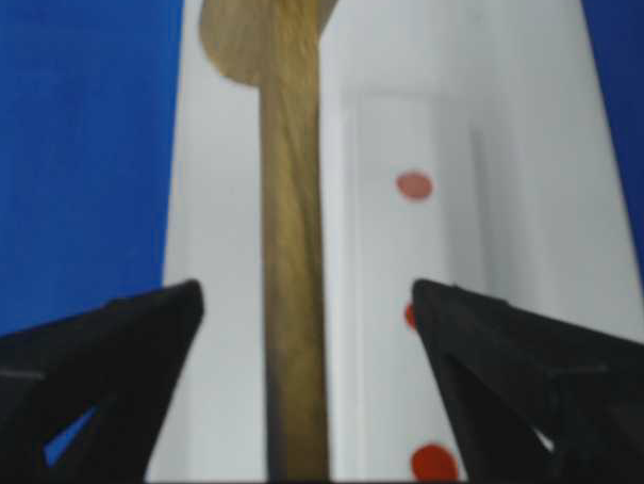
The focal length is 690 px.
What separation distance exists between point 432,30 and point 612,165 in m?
0.122

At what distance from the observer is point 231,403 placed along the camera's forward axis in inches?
11.46

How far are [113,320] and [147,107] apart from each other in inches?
10.38

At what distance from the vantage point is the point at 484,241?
337 mm

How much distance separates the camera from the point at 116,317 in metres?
0.113

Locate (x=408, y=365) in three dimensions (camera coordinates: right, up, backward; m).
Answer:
(0.036, -0.051, -0.286)

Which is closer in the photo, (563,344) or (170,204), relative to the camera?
(563,344)

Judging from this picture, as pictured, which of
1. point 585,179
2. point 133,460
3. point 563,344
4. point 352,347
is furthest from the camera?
point 585,179

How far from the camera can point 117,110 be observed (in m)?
0.353

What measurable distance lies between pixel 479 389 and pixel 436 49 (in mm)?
290

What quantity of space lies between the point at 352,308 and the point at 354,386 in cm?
3.4

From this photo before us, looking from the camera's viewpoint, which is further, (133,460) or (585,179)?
(585,179)

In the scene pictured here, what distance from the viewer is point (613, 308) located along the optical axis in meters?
0.331

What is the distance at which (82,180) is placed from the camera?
0.333 meters

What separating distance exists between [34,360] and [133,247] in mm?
240

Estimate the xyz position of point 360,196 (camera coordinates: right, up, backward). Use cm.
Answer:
(1.8, 2.1, -31.7)

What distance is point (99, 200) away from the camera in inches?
13.00

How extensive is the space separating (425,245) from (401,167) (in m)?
0.041

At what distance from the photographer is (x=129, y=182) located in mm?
336

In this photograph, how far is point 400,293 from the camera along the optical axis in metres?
0.298

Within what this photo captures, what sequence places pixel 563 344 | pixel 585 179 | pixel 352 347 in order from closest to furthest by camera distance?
1. pixel 563 344
2. pixel 352 347
3. pixel 585 179

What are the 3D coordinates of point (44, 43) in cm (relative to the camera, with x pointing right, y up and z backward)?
(-14.6, 10.5, -36.5)

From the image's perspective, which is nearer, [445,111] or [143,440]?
[143,440]
